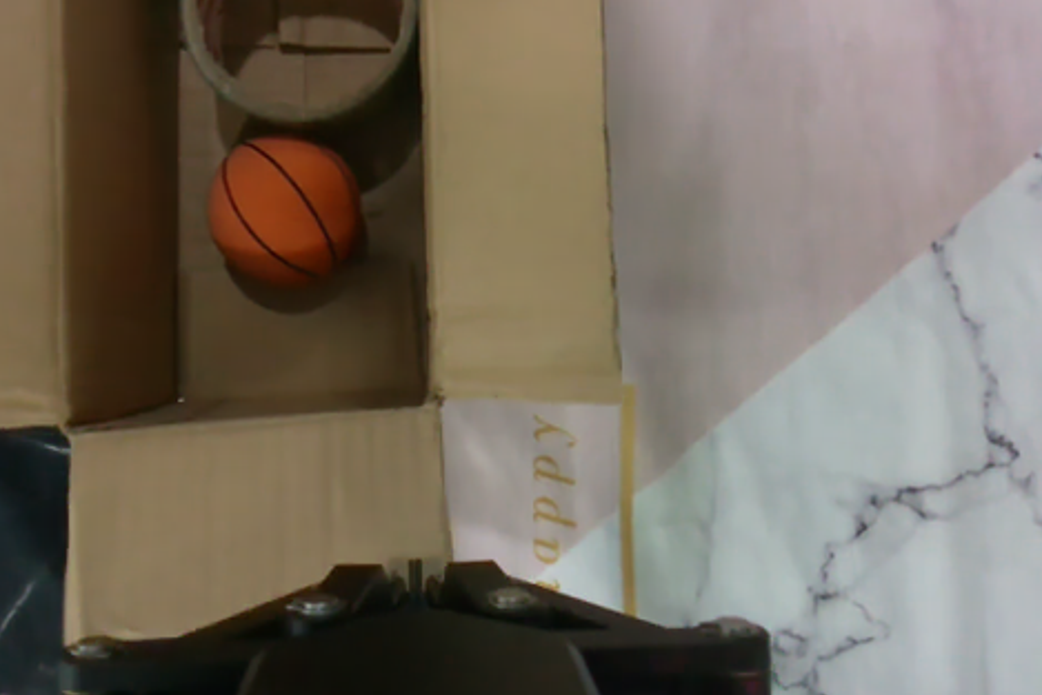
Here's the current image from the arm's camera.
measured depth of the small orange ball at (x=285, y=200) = 37.1 cm.
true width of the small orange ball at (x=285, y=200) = 5.7 cm.
